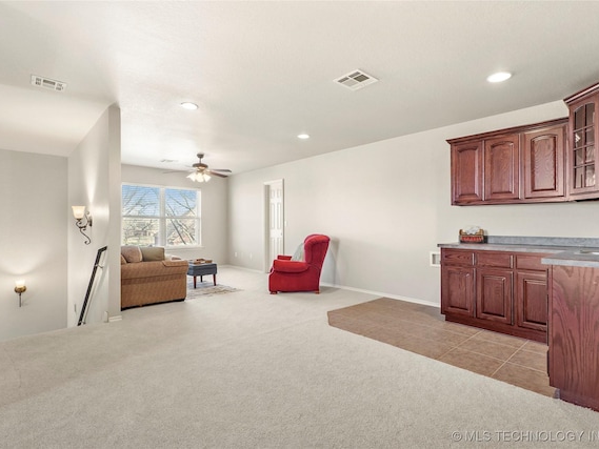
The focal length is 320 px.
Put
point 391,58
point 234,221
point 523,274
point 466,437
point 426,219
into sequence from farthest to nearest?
point 234,221 → point 426,219 → point 523,274 → point 391,58 → point 466,437

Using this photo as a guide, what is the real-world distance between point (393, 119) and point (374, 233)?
1.96 meters

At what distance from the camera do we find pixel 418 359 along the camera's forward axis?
9.15ft

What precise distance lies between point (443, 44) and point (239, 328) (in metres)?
3.38

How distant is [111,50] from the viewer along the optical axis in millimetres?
2577

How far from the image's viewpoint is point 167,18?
214cm

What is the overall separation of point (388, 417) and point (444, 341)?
5.23 ft

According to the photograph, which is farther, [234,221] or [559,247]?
[234,221]

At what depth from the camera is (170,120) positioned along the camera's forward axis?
4344mm

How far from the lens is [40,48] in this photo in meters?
2.57

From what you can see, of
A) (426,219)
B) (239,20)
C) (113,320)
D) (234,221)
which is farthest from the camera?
(234,221)

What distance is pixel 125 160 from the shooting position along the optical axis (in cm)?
706

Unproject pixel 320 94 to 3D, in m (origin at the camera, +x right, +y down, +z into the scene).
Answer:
(0.23, -1.41, 3.43)

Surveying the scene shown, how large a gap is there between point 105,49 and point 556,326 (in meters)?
3.96

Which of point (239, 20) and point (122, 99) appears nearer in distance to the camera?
point (239, 20)

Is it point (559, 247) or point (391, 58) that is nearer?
point (391, 58)

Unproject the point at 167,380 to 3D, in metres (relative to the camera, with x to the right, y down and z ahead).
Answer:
(-1.00, 1.18, 2.44)

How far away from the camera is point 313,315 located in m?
4.14

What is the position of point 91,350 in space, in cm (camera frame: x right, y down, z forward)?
(-196, 119, 304)

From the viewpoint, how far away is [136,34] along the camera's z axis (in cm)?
234

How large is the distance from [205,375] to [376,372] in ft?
4.43

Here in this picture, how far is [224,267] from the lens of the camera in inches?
348

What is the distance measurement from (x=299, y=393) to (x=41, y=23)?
10.3 ft
